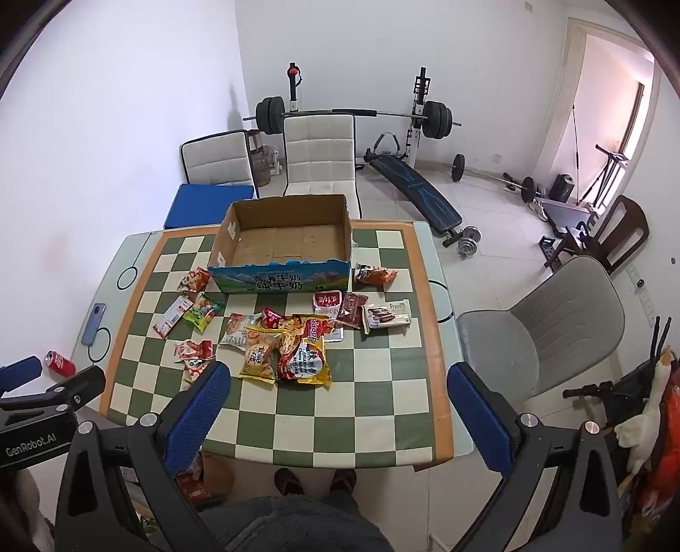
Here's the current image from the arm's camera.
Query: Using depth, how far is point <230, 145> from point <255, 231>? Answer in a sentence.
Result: The real-world distance between point <230, 145> and point <255, 231> is approximately 69.6 centimetres.
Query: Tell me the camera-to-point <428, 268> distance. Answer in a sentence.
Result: Point <428, 268> lies at roughly 65.3 centimetres from the camera.
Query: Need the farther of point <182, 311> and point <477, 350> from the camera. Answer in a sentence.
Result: Between point <182, 311> and point <477, 350>, the object deeper in the scene is point <477, 350>.
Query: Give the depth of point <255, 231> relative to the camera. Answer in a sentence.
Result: The estimated depth of point <255, 231> from the camera is 72.9 centimetres.
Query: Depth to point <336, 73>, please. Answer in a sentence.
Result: In camera coordinates, point <336, 73> has a depth of 152.6 centimetres.
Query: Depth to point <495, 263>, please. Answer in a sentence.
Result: Point <495, 263> has a depth from the camera of 157.2 centimetres.
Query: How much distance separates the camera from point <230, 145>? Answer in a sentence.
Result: Point <230, 145> lies at roughly 107.0 centimetres from the camera.
